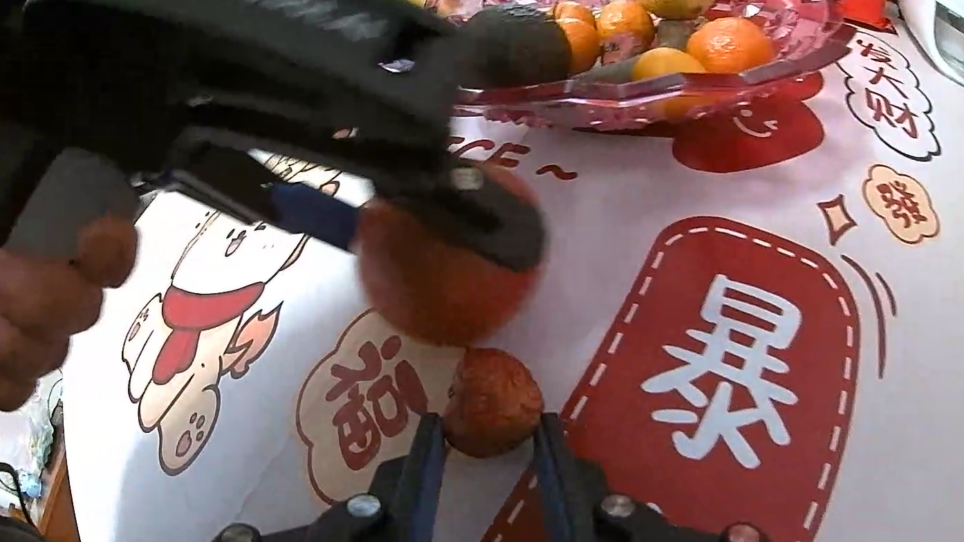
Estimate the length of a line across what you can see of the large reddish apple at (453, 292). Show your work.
Actual size ≈ 5.4 cm
Edges: (356, 250), (511, 317)
Apparent size = sqrt((511 - 356)^2 + (317 - 250)^2) = 169 px
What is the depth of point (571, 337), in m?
0.15
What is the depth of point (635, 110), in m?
0.12
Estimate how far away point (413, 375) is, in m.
0.16
